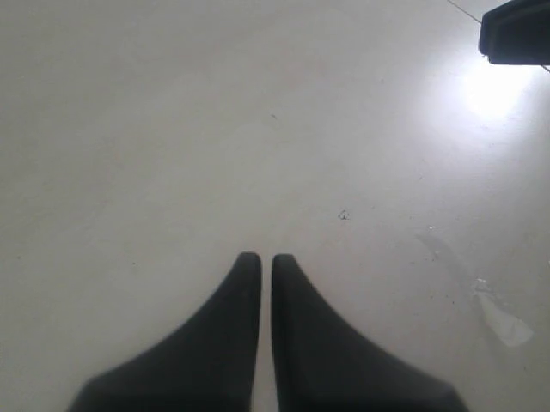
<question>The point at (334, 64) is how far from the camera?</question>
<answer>52.0 centimeters</answer>
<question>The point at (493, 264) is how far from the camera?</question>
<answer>40.1 centimeters</answer>
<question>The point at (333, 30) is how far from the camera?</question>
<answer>56.7 centimeters</answer>
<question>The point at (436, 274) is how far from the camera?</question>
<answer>37.4 centimeters</answer>
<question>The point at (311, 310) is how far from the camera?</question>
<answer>8.2 centimeters</answer>
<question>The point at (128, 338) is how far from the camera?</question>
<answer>27.0 centimeters</answer>
